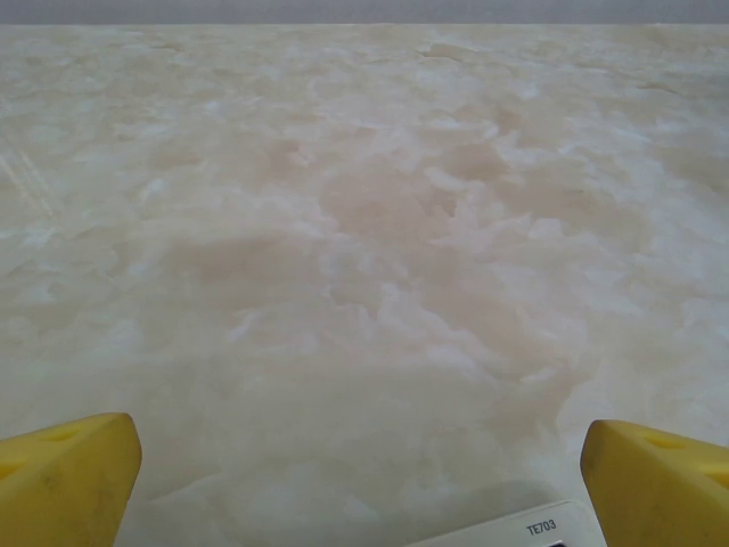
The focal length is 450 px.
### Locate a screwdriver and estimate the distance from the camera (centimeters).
I don't see the screwdriver anywhere in the frame.

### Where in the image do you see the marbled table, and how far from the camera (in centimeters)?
(365, 228), 22.2 cm

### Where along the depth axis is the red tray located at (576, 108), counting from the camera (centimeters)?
There isn't a red tray in this view.

